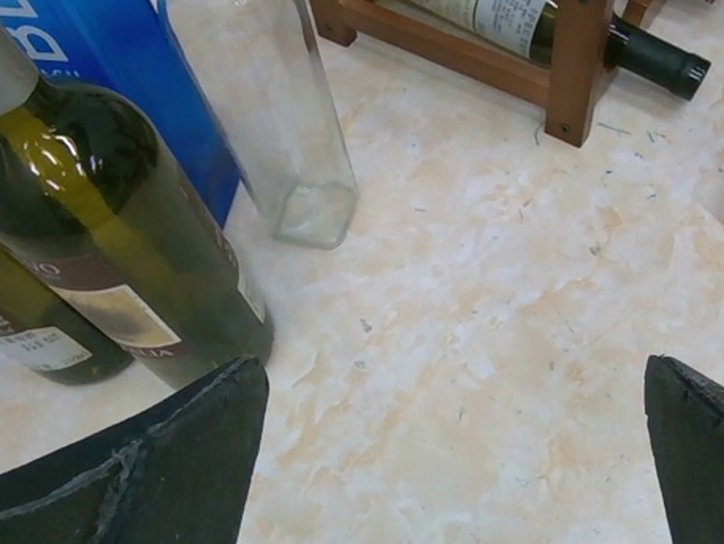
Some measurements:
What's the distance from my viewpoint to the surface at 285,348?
Roughly 17.0in.
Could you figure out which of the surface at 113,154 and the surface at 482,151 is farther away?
The surface at 482,151.
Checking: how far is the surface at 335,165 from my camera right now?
Roughly 16.9in.
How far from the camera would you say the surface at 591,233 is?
Roughly 17.1in.
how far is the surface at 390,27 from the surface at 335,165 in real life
Roughly 5.6in.
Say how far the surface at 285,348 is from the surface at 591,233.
Roughly 8.2in.
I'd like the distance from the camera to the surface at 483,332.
Roughly 16.3in.
